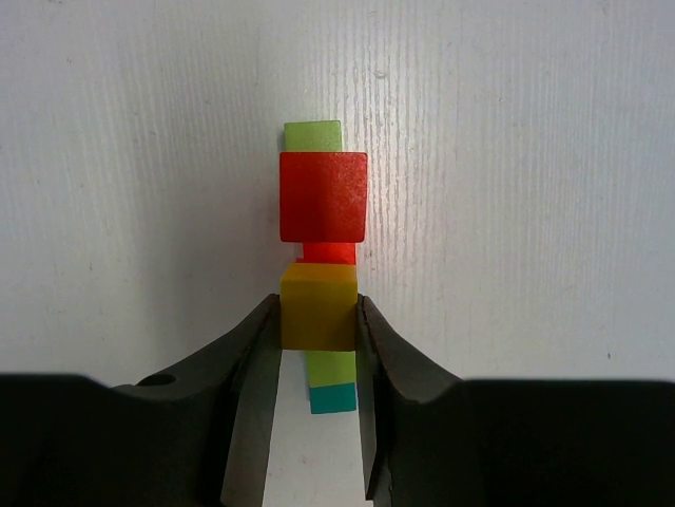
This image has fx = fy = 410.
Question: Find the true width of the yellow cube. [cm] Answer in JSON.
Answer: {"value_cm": 2.4}

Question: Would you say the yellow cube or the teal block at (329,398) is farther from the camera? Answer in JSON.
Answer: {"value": "teal block"}

